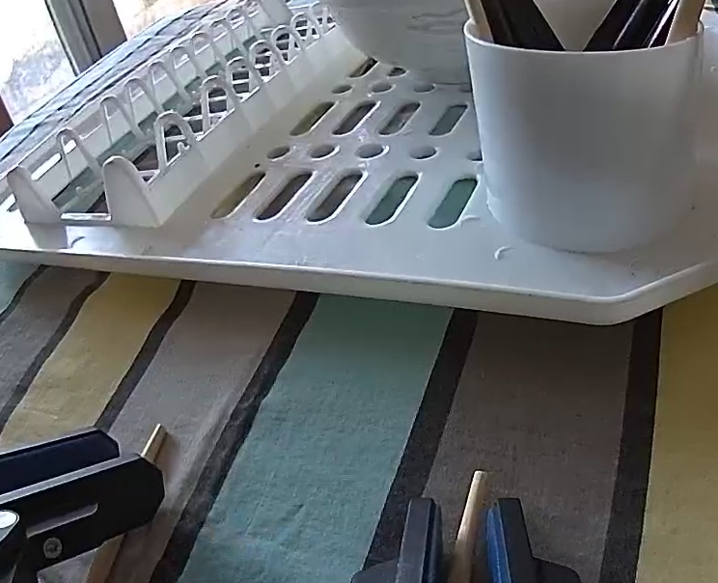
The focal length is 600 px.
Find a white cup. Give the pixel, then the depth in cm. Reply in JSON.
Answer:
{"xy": [584, 127], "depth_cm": 13.6}

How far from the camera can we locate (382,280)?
16.4cm

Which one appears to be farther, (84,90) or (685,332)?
(84,90)

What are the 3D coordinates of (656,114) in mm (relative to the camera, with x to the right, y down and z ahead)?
(72, -46, 131)

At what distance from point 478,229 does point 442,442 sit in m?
0.071

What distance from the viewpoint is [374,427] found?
149 millimetres

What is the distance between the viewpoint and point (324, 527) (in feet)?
0.432

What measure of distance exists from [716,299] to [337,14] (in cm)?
20.6

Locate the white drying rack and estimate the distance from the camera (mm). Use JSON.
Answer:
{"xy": [367, 272], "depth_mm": 167}

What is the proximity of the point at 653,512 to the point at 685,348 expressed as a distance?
0.166 feet

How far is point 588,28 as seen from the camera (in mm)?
170

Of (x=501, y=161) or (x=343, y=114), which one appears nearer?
(x=501, y=161)

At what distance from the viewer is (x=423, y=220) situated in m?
0.193

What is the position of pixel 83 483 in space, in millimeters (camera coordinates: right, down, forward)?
(-66, 42, 124)

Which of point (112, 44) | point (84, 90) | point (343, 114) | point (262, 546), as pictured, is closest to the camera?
point (262, 546)

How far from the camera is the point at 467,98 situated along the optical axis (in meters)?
0.261

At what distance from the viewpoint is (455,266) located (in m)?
0.168

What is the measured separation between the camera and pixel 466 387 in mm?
151
